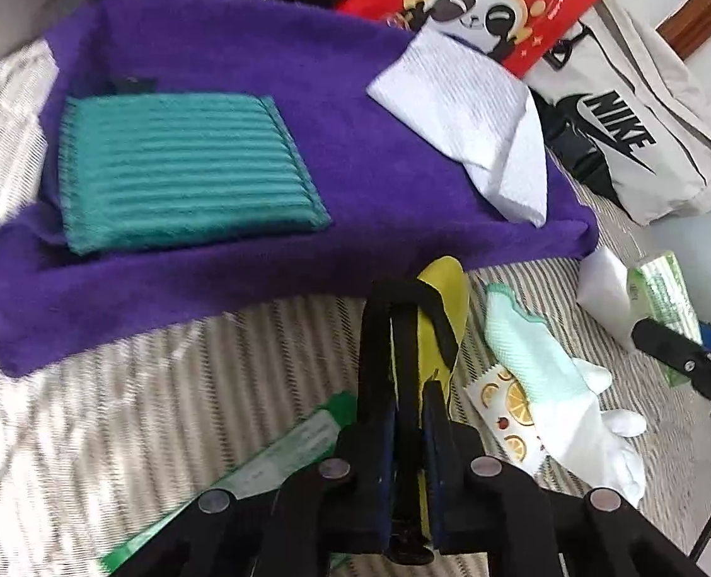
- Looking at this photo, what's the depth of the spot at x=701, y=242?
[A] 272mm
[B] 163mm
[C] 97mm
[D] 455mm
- D
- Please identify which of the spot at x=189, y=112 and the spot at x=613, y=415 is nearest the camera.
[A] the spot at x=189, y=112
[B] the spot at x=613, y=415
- A
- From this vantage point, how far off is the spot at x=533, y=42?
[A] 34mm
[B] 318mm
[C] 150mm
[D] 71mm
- B
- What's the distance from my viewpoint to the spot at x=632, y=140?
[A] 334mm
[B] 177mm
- A
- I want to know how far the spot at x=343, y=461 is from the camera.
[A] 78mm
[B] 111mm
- A
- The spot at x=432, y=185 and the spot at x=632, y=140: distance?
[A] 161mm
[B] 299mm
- B
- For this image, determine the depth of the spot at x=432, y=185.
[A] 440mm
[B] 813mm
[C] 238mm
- C
